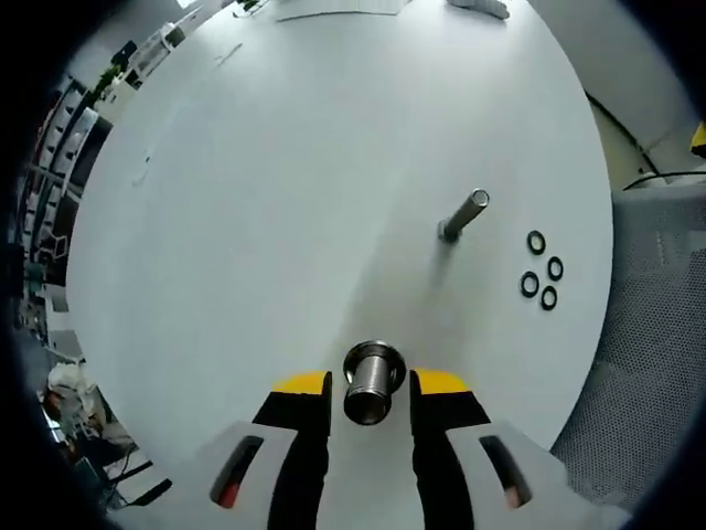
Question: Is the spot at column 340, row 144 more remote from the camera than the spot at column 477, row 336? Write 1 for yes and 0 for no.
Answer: 1

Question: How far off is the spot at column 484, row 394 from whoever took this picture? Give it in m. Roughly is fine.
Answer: ~0.14m

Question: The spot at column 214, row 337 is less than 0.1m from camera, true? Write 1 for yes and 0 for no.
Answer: 0

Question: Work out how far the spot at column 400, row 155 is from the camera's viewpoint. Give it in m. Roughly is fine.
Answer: ~0.16m

